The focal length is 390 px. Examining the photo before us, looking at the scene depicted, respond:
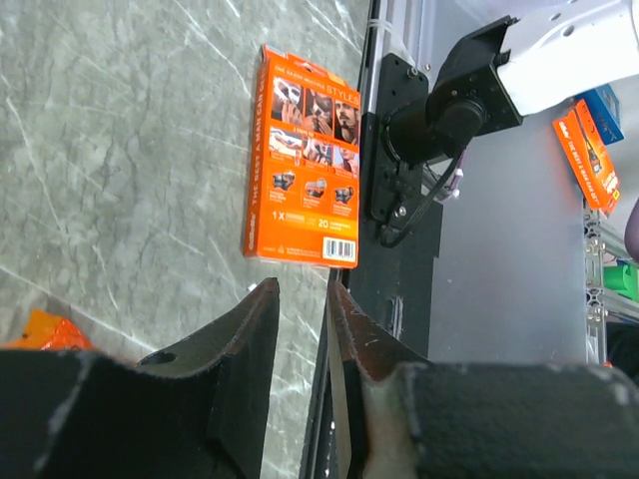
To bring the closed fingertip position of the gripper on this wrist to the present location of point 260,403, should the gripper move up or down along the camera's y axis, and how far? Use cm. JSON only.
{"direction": "down", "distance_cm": 2.8}

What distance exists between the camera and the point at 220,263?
310 millimetres

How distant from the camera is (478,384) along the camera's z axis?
3.2 cm

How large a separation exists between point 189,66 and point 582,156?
668 mm

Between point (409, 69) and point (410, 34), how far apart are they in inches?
2.39

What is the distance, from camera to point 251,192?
1.067 ft

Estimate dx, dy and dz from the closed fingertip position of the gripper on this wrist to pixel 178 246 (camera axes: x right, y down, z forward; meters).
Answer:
(-0.100, -0.014, 0.145)

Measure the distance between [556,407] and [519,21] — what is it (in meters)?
0.360

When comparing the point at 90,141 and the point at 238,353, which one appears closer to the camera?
the point at 238,353

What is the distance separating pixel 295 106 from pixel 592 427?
339 mm

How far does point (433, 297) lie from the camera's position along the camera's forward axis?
438mm

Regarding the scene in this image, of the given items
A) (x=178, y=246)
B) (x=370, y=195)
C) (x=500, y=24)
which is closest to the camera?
(x=178, y=246)

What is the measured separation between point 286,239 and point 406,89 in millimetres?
252

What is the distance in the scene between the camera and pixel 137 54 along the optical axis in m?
0.295

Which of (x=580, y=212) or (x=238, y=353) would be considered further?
(x=580, y=212)

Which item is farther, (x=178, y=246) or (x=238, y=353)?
(x=178, y=246)

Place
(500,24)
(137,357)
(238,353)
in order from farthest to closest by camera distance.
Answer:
1. (500,24)
2. (137,357)
3. (238,353)

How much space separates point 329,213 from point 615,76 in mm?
226

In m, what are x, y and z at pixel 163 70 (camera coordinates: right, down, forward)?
(-0.122, -0.135, 0.305)

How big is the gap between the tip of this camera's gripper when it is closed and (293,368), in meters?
0.207

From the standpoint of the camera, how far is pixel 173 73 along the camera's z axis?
0.308m

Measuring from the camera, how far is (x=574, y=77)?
27.3 cm

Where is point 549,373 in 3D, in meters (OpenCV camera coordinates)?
(0.020, 0.011, 0.033)

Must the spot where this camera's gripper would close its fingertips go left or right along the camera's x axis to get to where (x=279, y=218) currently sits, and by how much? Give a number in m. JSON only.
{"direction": "left", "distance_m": 0.026}

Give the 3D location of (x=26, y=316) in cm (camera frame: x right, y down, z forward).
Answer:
(-17.9, 4.6, 23.8)

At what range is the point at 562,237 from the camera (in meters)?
0.637

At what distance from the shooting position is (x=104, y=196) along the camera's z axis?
27.0cm
